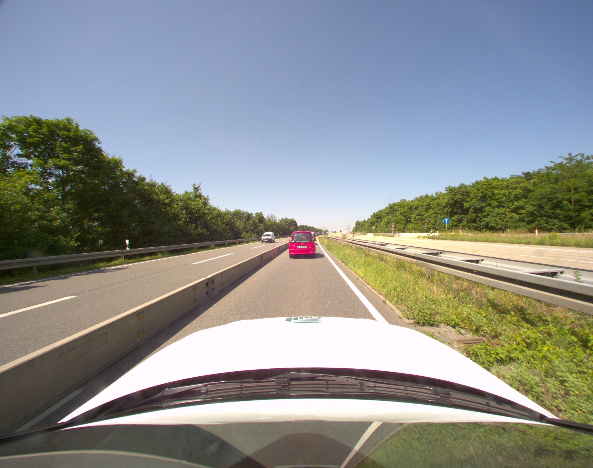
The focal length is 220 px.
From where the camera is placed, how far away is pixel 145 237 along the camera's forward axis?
17650 millimetres

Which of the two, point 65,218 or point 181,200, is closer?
point 65,218

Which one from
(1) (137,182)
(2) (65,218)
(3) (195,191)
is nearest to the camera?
(2) (65,218)

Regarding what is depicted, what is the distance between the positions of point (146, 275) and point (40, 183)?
10401mm

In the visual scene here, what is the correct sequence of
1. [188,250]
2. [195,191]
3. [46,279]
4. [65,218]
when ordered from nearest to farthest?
[46,279] → [65,218] → [188,250] → [195,191]

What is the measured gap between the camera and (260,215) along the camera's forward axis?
6627 centimetres

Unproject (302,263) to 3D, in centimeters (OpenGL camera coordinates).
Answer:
(7, -150, -1091)

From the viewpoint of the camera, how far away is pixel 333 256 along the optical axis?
1413cm

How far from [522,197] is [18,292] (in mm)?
50768

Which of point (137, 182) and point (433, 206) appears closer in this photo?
point (137, 182)

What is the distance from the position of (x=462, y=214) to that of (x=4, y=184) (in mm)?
53637

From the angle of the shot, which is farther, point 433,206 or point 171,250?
point 433,206

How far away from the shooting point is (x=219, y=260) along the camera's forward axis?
1302 centimetres

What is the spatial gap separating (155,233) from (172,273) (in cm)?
1158

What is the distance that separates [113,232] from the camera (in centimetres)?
1588

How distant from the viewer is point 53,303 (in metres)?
5.05

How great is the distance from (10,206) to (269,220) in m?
63.2

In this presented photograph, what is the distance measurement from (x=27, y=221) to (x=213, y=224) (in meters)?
19.3

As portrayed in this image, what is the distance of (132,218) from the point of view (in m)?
17.0

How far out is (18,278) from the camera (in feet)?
25.7

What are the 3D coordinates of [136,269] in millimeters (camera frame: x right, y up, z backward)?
(-7504, -1649, -10138)

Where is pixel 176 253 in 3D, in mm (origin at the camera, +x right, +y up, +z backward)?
(-9898, -1633, -17692)

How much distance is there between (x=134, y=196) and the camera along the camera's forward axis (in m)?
17.8
